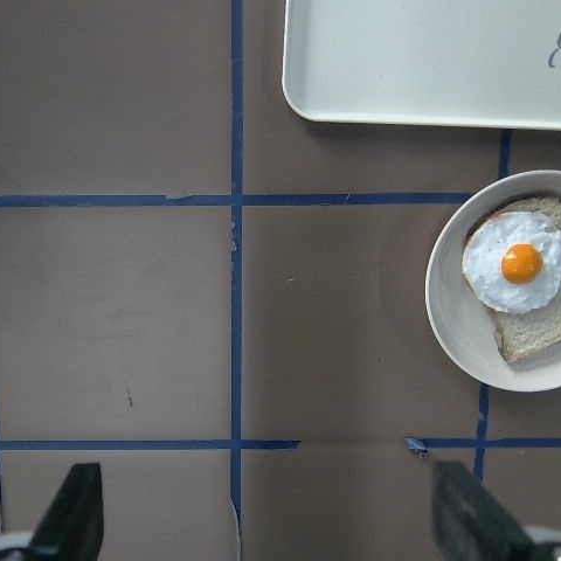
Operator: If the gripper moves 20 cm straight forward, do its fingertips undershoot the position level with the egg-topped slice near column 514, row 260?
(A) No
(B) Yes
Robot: B
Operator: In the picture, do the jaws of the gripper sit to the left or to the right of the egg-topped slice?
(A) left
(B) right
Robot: A
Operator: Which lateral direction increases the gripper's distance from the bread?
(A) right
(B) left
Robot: B
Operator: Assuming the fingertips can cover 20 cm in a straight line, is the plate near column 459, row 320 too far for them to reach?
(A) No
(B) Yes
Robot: B
